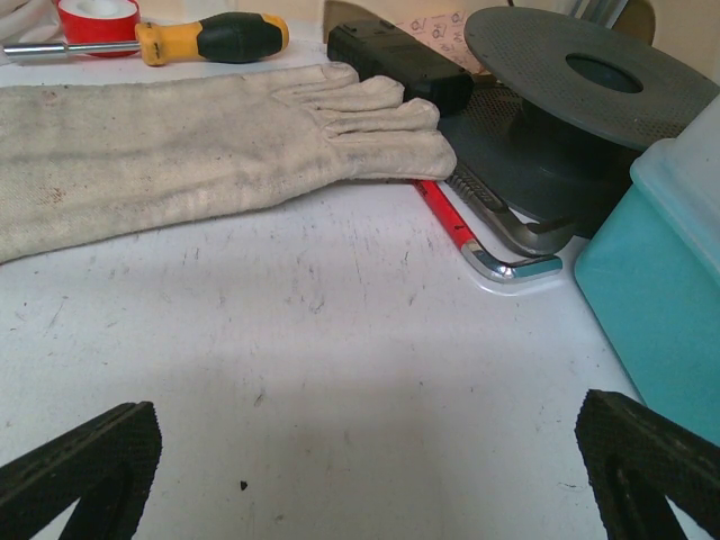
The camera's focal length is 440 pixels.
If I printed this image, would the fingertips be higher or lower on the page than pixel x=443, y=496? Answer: higher
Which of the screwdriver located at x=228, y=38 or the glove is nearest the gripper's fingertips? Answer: the glove
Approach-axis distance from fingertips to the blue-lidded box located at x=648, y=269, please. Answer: about 10.5 centimetres
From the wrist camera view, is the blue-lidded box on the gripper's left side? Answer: no
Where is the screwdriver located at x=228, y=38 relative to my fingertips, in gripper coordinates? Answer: left: 9.8 centimetres / up: 7.9 centimetres / forward: 28.0 centimetres
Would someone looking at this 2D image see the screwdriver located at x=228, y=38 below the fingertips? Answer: no
